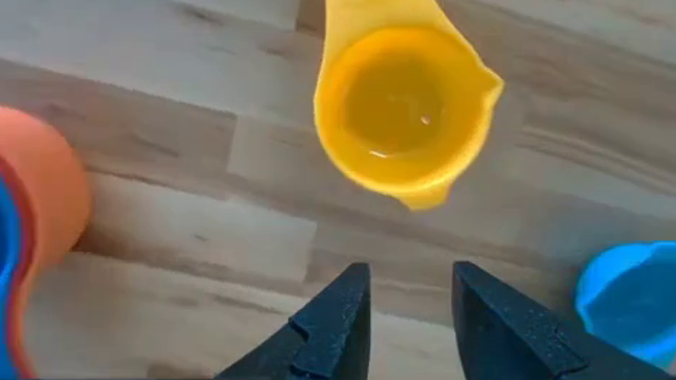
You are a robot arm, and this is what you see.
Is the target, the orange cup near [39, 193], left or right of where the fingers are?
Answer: Left.
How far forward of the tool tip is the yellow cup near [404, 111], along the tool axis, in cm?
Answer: Approx. 13.2cm.
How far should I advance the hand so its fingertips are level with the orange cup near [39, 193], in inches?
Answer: The orange cup near [39, 193] is 2.9in ahead.
